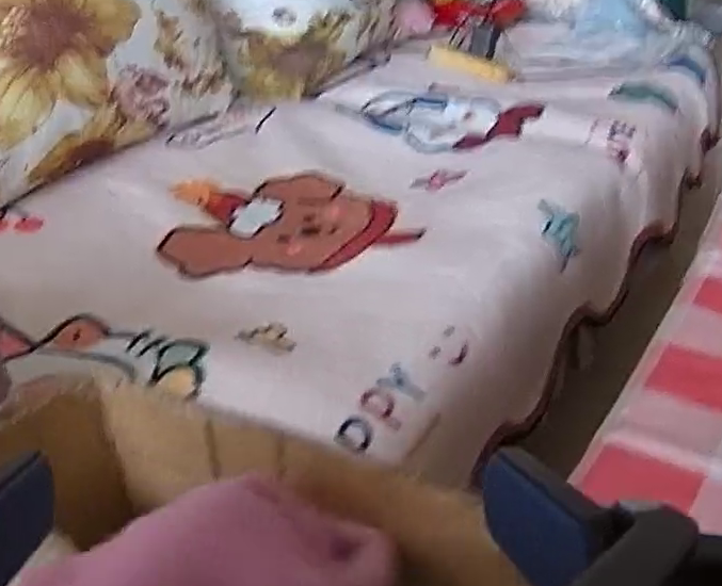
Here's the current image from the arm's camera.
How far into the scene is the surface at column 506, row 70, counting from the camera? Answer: The camera's distance to the surface at column 506, row 70 comes out to 53.3 inches.
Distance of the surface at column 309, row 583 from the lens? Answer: Seen from the camera, the surface at column 309, row 583 lies at a depth of 6.4 inches.
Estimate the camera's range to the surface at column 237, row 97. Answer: The surface at column 237, row 97 is at a depth of 46.6 inches.
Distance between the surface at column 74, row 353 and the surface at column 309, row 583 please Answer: The surface at column 74, row 353 and the surface at column 309, row 583 are 20.6 inches apart.
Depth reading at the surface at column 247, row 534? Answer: The surface at column 247, row 534 sits 6.6 inches from the camera.
